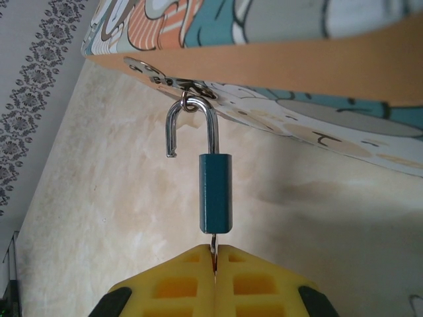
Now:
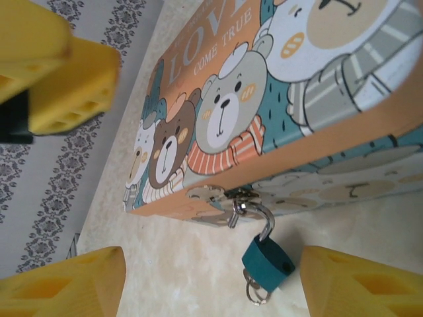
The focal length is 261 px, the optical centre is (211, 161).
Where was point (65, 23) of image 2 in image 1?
out of view
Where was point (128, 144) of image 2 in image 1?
[78, 117]
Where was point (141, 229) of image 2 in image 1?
[93, 191]
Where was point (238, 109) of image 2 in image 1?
out of view
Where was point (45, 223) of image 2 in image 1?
out of view
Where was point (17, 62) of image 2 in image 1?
out of view
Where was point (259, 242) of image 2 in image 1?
moved
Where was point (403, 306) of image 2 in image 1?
on the gripper
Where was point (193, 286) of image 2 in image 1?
[158, 222]
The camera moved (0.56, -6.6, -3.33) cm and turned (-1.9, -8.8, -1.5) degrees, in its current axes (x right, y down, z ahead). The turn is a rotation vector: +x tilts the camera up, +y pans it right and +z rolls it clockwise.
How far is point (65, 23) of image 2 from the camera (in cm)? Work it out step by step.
Same point in image 1: out of view, so can't triangulate
Estimated depth ≈ 9.3 cm
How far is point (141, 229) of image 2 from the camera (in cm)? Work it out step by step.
Same point in image 1: (93, 191)
Lens distortion: small
Without the rotation = (93, 191) rotated by (1.9, 8.8, 1.5) degrees = (138, 178)
Disparity in y = 178 - 229 = -51 px
Pixels from centre = 178 - 161 = 17 px
Depth = (focal length · move down - pixels from centre · move ahead) / disparity = (261 · (-6.6) - 17 · (-3.33)) / (-51) = (-1722.6 - (-56.61)) / (-51) = -1665.99 / (-51) = 32.7 cm
